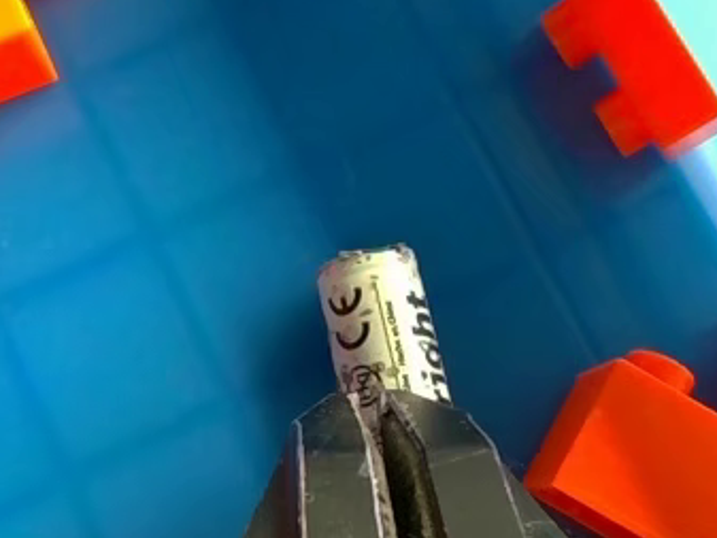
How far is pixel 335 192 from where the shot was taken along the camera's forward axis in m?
0.127

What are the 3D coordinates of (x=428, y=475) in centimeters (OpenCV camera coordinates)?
(0.6, 1.8, 7.3)

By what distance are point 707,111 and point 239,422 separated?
79 millimetres

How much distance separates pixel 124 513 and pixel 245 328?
1.22 inches

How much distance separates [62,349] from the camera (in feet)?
0.379

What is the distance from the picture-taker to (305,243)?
125 millimetres

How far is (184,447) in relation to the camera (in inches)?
4.48

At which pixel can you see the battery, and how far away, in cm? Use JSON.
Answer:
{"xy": [384, 322], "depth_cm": 10.9}

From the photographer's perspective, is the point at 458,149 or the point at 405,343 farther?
the point at 458,149

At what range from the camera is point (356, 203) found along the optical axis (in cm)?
12.7

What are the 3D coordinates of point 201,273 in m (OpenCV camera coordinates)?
(-0.023, 0.001, 0.121)

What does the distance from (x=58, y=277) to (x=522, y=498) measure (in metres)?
0.076

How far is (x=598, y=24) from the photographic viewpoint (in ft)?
0.422

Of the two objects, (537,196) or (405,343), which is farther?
(537,196)

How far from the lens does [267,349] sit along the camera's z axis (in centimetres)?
12.0

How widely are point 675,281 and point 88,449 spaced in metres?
0.089

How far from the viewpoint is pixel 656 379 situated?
0.364 ft
